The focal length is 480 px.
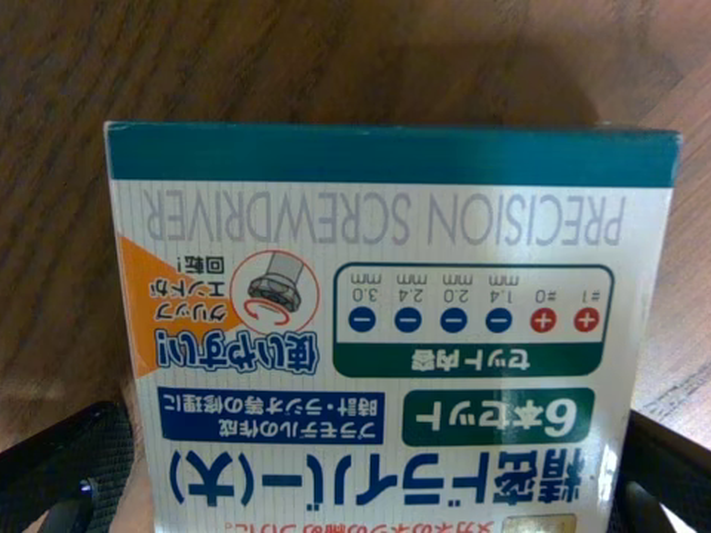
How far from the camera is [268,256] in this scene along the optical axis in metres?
0.06

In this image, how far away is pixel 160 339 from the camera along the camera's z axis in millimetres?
65

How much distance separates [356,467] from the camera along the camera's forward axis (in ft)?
0.23

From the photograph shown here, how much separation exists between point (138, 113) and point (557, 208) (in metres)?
0.07

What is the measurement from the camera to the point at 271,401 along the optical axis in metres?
0.07

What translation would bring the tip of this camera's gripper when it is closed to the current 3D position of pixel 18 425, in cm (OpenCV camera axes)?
(-6.7, -0.2, 0.1)

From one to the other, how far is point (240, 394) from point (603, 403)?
5.2 cm

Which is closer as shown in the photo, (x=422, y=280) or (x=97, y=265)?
(x=422, y=280)

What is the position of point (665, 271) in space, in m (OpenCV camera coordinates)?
(0.056, 0.001, 0.087)

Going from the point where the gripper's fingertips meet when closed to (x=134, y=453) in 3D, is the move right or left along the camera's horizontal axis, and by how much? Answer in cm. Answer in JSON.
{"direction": "left", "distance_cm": 4.3}

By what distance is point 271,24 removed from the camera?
7.6 cm

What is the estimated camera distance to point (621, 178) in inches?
2.39

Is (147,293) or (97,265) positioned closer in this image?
(147,293)

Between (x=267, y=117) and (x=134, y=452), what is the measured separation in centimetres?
7.2

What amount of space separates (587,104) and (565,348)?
4.1cm

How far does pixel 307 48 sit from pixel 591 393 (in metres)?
0.07

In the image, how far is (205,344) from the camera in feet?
0.21

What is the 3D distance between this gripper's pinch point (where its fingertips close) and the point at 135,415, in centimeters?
4.2

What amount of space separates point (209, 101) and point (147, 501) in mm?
82

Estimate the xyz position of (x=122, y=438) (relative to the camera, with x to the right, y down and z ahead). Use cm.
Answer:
(-4.6, 3.4, 9.3)

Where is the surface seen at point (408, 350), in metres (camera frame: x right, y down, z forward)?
(0.007, 0.011, 0.066)

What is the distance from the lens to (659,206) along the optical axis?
0.203ft

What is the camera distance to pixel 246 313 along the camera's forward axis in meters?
0.06

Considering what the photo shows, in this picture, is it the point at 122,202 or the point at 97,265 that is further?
the point at 97,265
